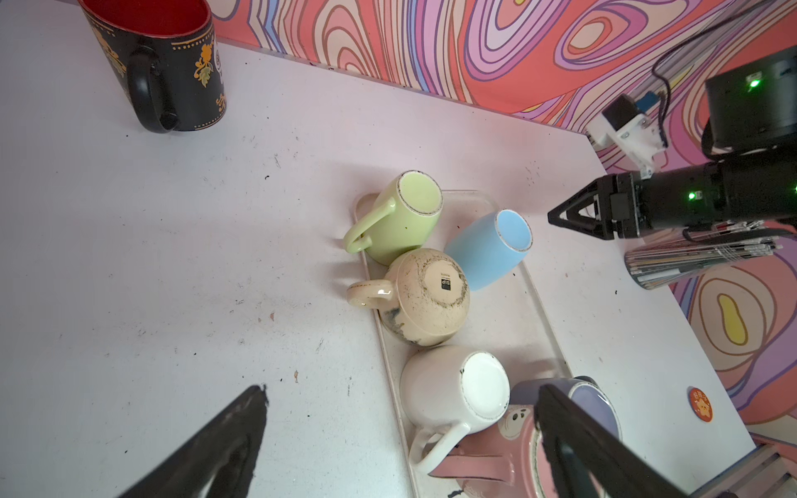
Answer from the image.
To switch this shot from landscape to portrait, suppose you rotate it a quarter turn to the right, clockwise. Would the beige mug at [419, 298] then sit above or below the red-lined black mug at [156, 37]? Below.
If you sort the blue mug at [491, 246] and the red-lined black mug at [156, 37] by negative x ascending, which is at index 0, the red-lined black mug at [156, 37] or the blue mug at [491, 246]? The blue mug.
